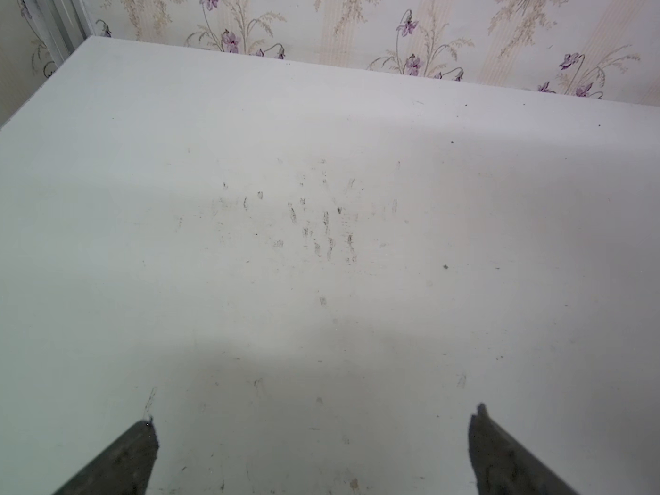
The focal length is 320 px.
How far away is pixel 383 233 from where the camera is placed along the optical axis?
245 millimetres

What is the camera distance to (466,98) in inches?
15.07

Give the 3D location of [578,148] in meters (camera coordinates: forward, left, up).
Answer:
(0.352, -0.262, 0.098)

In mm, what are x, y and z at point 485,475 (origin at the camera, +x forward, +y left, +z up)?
(89, -43, -59)

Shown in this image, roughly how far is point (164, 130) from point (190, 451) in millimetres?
246

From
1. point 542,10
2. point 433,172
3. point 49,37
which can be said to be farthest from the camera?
point 542,10

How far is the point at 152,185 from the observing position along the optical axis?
24.1 cm

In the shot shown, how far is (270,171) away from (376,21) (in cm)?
24.7

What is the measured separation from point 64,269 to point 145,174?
90mm

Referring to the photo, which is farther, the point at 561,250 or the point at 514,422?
the point at 561,250

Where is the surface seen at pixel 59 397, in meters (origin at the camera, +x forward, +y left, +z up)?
(0.152, 0.137, -0.071)

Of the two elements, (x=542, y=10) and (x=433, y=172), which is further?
(x=542, y=10)

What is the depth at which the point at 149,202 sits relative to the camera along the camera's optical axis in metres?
0.232

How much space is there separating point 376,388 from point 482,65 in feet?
1.377

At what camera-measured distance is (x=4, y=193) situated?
218 millimetres

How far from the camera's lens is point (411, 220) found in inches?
10.13

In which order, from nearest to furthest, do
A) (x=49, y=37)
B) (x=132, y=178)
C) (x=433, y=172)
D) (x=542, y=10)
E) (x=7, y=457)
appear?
(x=7, y=457), (x=132, y=178), (x=433, y=172), (x=49, y=37), (x=542, y=10)

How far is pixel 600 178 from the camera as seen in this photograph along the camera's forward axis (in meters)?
0.325

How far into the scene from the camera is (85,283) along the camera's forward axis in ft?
0.617

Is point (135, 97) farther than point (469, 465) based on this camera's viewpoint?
Yes

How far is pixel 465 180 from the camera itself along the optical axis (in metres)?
0.296

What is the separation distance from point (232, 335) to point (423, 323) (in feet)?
0.391

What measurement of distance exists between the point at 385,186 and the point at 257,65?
0.711 feet
